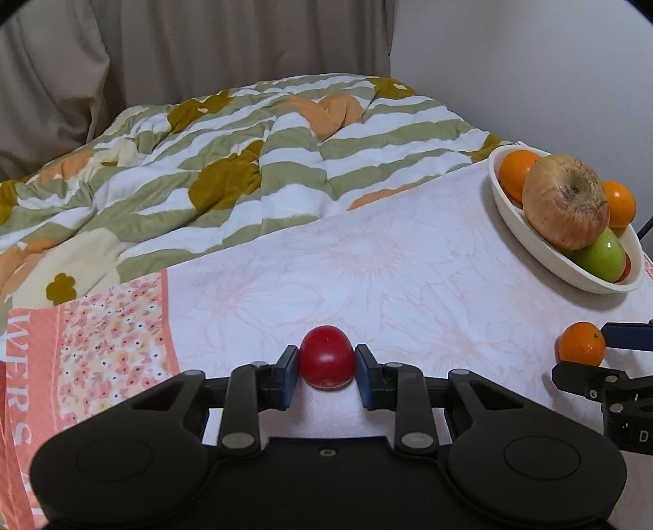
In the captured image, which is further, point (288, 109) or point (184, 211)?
point (288, 109)

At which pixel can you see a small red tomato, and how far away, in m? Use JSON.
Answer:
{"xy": [327, 361], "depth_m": 0.147}

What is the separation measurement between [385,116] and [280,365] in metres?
0.791

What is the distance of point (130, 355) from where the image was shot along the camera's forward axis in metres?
0.167

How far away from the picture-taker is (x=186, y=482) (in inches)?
1.73

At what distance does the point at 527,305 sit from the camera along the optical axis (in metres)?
0.189

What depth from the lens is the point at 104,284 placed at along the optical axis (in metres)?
0.421

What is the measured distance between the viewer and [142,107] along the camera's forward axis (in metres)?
0.791

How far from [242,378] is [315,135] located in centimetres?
66.2

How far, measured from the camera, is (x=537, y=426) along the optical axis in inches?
2.25

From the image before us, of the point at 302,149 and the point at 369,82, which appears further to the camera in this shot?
the point at 369,82

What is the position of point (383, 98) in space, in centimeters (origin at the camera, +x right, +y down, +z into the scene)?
(17.1, -57.2, 80.0)

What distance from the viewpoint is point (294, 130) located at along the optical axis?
59.5 cm

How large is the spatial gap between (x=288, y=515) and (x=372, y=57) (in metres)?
1.465

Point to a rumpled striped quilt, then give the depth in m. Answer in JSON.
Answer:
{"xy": [245, 155], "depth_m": 0.600}

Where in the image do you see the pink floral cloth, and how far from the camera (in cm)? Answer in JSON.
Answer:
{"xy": [387, 265], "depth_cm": 20.8}

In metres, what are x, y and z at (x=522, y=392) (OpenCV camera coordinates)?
(0.121, 0.067, 0.152)

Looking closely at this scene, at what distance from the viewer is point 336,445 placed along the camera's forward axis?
0.204 feet

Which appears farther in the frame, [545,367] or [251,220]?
[251,220]

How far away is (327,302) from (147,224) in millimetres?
453
